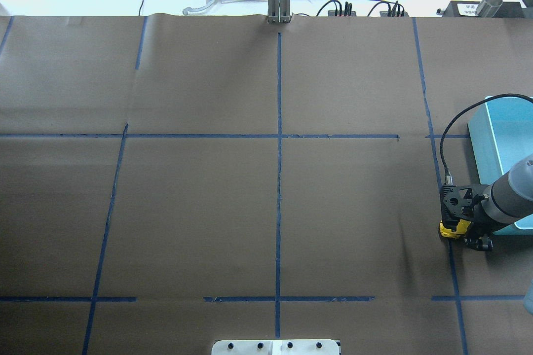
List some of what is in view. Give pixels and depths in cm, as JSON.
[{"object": "black power strip", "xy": [397, 11], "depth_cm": 113.1}, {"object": "silver metal cup", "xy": [485, 8], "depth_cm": 107.5}, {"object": "aluminium frame post", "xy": [279, 11], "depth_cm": 99.3}]
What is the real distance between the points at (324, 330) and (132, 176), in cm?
58.2
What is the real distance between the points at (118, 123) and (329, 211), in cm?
59.3
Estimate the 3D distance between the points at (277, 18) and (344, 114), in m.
0.360
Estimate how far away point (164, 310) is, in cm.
74.4
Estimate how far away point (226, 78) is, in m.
0.963
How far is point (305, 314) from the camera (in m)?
0.745
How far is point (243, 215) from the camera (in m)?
0.821
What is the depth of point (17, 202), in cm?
82.3
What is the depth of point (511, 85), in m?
0.962
